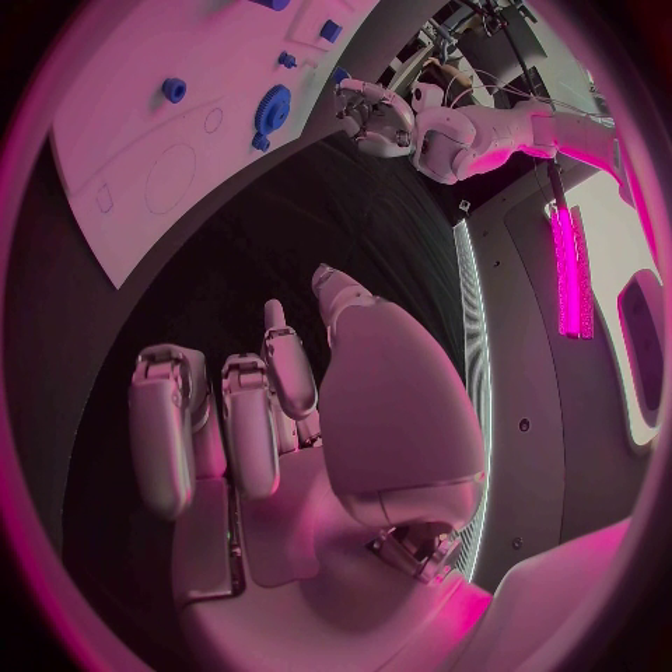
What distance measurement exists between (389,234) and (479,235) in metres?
1.928

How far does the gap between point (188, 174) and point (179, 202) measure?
2.9cm

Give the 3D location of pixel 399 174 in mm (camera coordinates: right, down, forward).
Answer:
(785, -1462, 1769)

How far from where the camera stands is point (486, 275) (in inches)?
65.73

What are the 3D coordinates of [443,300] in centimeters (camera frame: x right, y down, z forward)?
(100.0, -25.0, 149.7)

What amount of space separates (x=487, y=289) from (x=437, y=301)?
833 millimetres

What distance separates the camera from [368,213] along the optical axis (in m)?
1.117

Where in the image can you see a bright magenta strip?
[566, 266]

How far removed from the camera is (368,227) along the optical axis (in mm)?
1070

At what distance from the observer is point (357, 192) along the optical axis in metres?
1.110

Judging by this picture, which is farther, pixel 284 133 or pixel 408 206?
pixel 408 206

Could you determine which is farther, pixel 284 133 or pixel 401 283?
pixel 401 283

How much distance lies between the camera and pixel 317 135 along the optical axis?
0.415m

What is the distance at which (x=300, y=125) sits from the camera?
279 mm

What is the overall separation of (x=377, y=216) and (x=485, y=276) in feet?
5.002

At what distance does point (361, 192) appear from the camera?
1.142 meters

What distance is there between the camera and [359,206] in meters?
1.068
